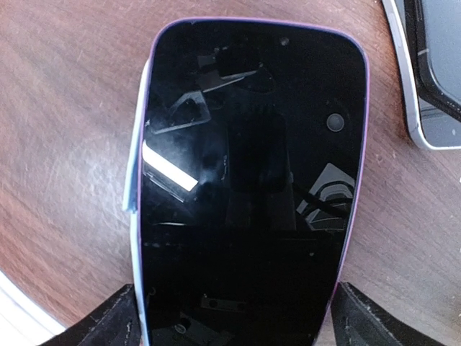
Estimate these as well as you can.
range to the phone seen at 245,180 = 7.6 centimeters
TCP delta to the pale blue strip seen at 137,158 = 3.3 centimeters left / 6.0 centimeters up / 0.8 centimeters forward
shift to point the jaws at the phone seen at 245,180 = 0.2 centimeters right / 5.4 centimeters up
